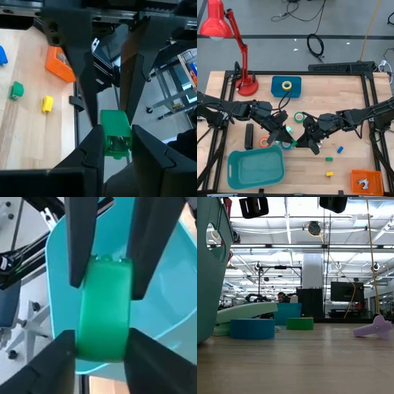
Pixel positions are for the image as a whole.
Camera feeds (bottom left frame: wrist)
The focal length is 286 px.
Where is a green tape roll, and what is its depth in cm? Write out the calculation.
Pixel: (102, 321)
Opposite edges: (98, 362), (110, 258)
Size in the image = sqrt((110 - 98)**2 + (362 - 258)**2) = 105 px
Physical size ~ 3.6 cm
Distance from the camera = focal length * physical size / size in the image = 286 * 3.6 / 105 = 9.8 cm
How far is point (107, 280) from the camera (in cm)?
9.9
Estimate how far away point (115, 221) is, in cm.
45.1
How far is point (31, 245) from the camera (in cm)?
71.4
